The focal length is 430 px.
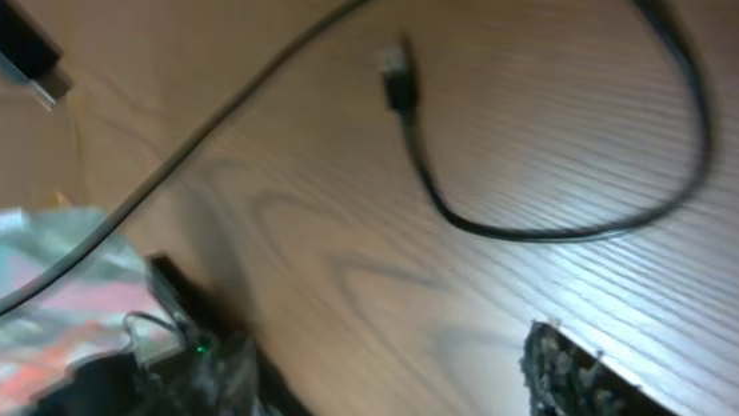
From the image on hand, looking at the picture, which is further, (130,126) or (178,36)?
(130,126)

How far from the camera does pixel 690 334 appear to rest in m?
0.16

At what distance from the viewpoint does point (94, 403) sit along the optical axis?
0.37 m

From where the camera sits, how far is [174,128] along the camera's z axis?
47.8 cm

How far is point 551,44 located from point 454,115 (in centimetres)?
5.7

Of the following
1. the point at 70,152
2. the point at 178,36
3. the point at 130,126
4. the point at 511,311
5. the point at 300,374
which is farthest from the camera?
the point at 70,152

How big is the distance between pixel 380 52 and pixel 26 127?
0.78 m

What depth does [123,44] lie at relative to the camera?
0.54 meters

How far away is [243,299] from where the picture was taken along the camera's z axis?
0.44 meters

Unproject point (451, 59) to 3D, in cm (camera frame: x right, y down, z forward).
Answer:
(4.1, -7.4, 21.6)

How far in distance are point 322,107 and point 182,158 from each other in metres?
0.25

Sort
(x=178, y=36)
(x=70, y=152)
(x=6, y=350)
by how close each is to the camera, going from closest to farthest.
(x=178, y=36) < (x=70, y=152) < (x=6, y=350)

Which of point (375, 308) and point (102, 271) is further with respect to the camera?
point (102, 271)

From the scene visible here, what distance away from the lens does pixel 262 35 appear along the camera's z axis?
32.8 centimetres

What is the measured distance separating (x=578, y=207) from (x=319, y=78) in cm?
18.4

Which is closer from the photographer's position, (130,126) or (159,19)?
(159,19)

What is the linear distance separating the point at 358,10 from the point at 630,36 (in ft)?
0.49

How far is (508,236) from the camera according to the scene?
0.693ft

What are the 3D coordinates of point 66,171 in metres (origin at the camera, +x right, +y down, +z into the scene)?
(-0.567, -0.068, 0.818)

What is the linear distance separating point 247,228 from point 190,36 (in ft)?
0.62

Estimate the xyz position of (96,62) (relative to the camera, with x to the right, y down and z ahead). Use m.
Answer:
(-0.391, -0.210, 0.631)

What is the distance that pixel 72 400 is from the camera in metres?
0.37

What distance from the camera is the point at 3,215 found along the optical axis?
31.05 inches
